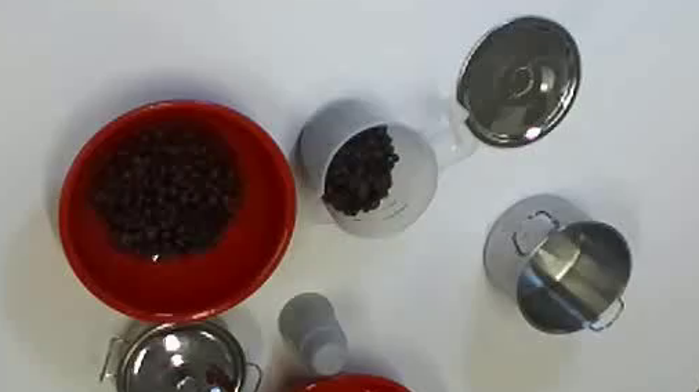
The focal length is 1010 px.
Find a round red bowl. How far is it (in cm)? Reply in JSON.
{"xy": [169, 290], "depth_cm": 72.3}
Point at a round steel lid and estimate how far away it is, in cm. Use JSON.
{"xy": [521, 80], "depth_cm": 73.8}
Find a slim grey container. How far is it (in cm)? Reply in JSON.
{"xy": [312, 330], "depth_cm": 75.8}
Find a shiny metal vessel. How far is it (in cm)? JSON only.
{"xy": [178, 371], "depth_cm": 75.4}
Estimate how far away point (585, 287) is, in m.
0.73
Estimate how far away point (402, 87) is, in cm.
73.5
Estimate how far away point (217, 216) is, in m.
0.73
